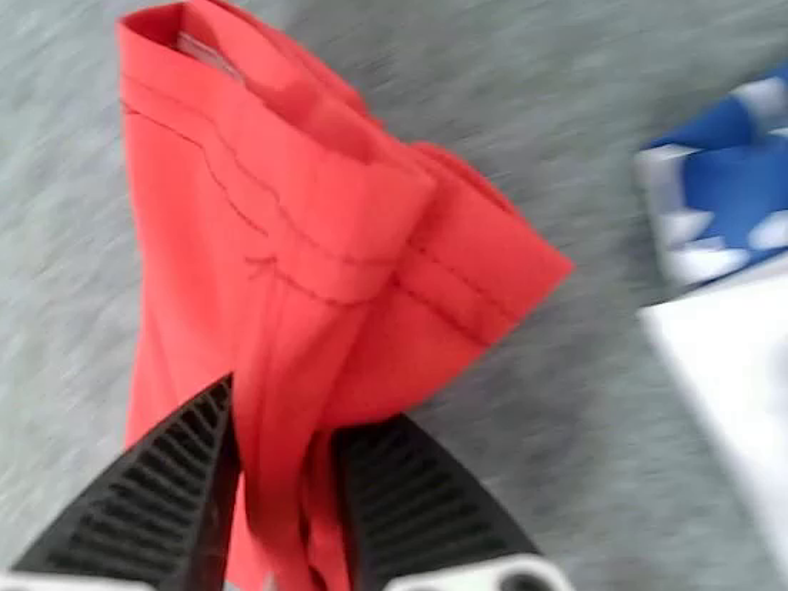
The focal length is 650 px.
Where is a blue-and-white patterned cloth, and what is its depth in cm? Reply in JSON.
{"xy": [724, 184], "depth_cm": 17.3}
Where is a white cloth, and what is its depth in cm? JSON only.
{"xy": [731, 369], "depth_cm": 16.8}
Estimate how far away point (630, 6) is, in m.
0.184
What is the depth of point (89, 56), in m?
0.234
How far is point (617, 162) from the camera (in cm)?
19.1
